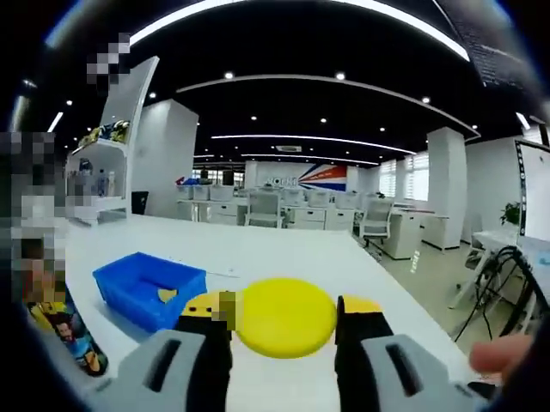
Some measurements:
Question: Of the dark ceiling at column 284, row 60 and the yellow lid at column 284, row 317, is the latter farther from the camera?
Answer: No.

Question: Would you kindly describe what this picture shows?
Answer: This is a fisheye view of a gripper holding a round yellow object over a white table with a blue bin on it, in an office with desks, chairs and a dark ceiling.

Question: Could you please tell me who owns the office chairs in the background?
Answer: I'm sorry, but the photo can't tell me who owns the chairs.

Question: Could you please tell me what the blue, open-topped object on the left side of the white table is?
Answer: It is a blue plastic bin.

